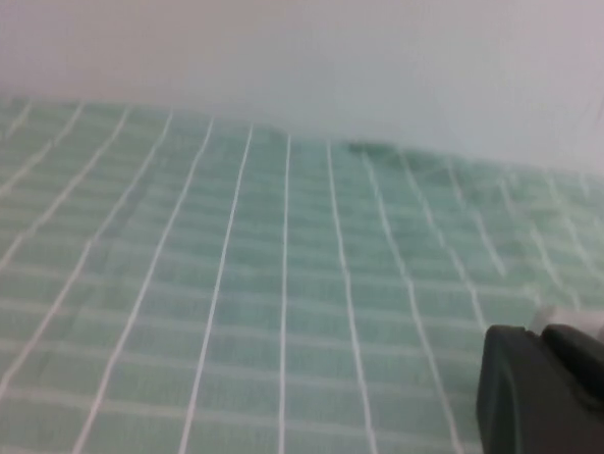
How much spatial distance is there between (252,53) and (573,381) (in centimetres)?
66.3

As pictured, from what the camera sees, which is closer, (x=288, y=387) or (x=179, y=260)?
(x=288, y=387)

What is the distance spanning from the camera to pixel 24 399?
12.46 inches

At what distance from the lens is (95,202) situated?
52.6 cm

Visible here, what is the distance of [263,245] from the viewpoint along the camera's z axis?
499mm

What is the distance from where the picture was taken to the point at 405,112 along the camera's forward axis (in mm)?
747

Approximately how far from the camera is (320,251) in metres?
0.50

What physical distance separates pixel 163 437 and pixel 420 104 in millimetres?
544

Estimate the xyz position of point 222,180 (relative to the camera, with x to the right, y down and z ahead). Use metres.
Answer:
(-0.078, -0.046, 0.605)

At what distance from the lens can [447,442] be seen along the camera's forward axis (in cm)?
32.9

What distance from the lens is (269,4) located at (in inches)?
26.82

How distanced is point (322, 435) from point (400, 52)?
1.652 feet

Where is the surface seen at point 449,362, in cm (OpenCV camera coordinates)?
(9.3, 8.6, 39.1)

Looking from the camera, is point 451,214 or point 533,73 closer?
point 451,214

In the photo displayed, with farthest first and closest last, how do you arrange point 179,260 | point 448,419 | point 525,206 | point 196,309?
point 525,206
point 179,260
point 196,309
point 448,419

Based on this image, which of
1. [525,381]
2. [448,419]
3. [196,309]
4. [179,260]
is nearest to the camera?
[525,381]

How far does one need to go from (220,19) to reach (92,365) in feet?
1.52

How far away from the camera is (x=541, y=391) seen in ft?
0.30

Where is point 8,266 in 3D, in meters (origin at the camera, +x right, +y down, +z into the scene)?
(-0.200, 0.027, 0.423)

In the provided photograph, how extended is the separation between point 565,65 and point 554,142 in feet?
0.31

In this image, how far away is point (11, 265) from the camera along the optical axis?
42.5 cm

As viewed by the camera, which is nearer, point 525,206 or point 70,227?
point 70,227

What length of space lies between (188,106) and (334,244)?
0.32m
